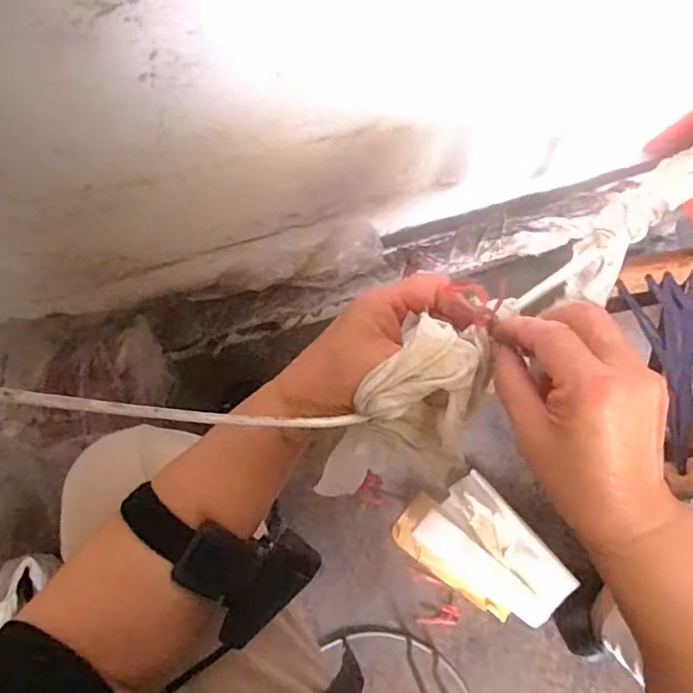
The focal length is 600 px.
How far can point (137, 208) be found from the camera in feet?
1.46

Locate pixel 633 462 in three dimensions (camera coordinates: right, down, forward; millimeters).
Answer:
(131, 53, 271)

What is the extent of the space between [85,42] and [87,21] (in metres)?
0.01

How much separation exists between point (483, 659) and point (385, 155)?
2.154 ft

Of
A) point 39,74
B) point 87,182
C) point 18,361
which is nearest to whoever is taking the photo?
point 39,74

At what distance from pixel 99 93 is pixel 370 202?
0.28 metres

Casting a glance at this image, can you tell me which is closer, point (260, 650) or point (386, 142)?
point (260, 650)

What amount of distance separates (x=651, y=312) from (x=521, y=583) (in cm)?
37.6

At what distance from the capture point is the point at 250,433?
337 millimetres

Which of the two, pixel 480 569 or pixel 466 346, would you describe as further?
pixel 480 569

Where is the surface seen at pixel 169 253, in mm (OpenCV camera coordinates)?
(-158, -83, 531)

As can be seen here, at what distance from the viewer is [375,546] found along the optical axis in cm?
79.8

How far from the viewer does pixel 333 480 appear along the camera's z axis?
1.260 ft

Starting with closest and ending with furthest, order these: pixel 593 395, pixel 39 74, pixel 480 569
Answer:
1. pixel 593 395
2. pixel 39 74
3. pixel 480 569

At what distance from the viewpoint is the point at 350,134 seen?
437mm

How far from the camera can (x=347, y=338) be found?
331 mm

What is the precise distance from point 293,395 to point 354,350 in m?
0.04

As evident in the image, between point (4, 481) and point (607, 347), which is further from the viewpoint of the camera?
point (4, 481)

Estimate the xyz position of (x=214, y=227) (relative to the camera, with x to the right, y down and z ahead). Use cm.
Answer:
(-11.4, -10.3, 51.7)

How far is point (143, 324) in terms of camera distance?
0.60 metres

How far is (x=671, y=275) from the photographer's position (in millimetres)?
629

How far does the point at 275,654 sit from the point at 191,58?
1.231 feet

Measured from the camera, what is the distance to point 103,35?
0.28 metres
